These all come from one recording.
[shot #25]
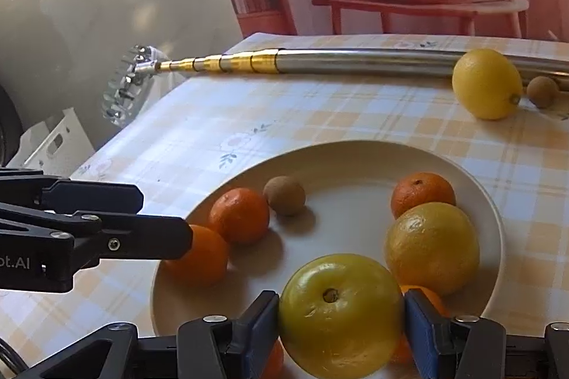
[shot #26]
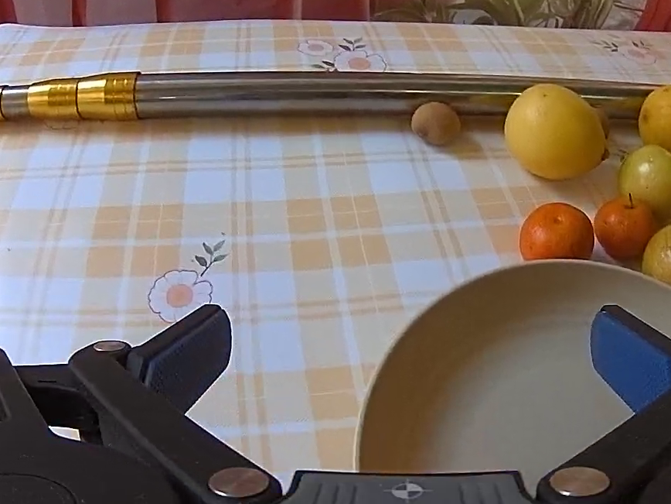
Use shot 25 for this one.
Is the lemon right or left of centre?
right

